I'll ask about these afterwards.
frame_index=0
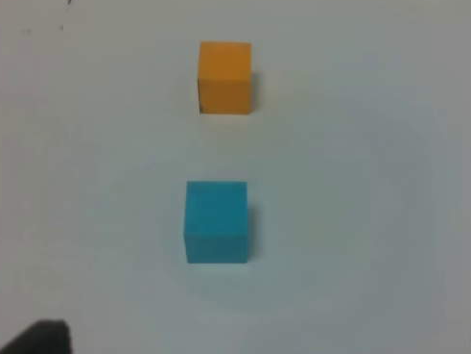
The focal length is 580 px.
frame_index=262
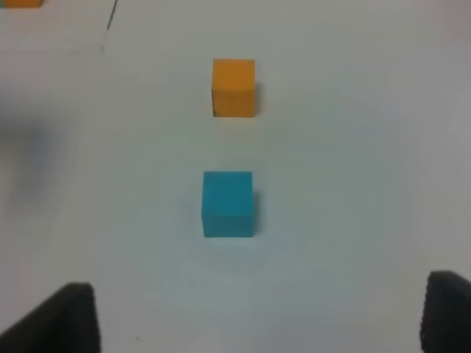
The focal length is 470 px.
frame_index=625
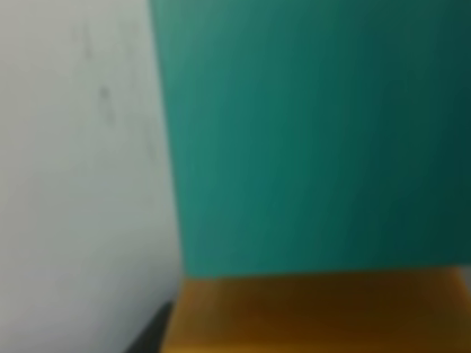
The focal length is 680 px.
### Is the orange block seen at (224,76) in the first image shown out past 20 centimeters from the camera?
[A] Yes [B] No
[A] Yes

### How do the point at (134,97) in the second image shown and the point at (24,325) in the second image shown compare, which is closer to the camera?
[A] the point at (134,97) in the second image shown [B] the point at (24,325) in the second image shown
[B] the point at (24,325) in the second image shown

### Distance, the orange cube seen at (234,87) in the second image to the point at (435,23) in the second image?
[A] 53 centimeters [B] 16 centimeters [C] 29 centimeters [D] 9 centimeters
[C] 29 centimeters

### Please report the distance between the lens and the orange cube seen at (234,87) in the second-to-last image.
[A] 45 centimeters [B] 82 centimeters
[A] 45 centimeters

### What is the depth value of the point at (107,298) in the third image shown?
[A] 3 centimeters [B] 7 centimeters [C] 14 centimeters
[C] 14 centimeters

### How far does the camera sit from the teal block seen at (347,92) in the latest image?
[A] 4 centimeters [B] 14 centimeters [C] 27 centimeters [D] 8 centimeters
[D] 8 centimeters

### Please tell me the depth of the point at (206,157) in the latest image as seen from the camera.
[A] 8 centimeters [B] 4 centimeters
[A] 8 centimeters

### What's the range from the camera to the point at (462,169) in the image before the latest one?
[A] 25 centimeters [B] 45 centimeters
[B] 45 centimeters

